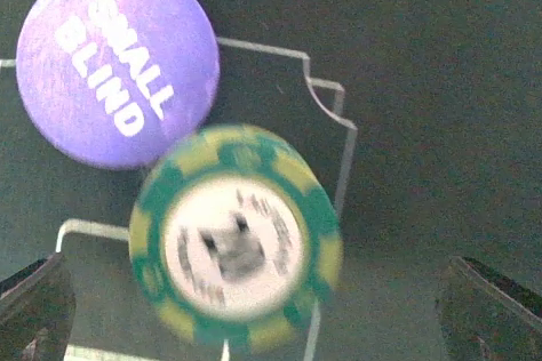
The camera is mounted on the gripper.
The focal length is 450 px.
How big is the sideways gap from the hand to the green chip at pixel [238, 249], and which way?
0.003 meters left.
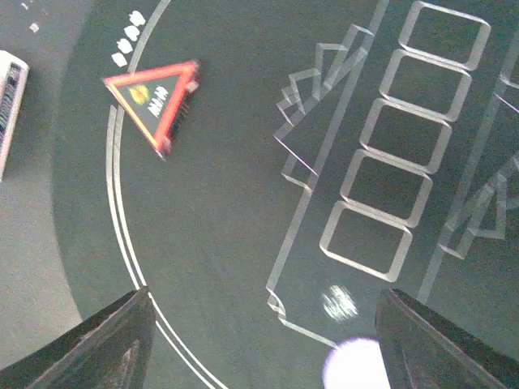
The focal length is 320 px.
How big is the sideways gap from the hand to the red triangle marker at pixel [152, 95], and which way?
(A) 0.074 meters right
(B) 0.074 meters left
(B)
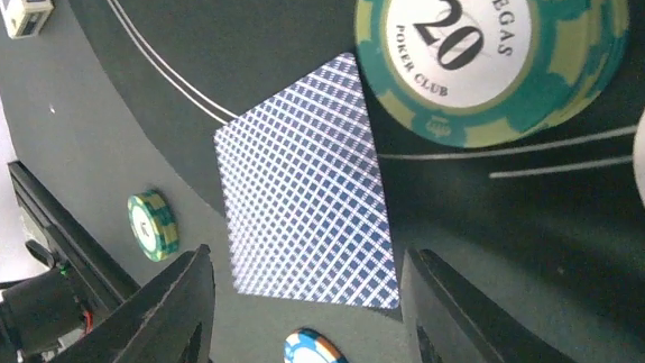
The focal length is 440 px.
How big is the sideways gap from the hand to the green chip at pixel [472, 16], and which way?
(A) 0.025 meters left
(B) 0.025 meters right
(B)
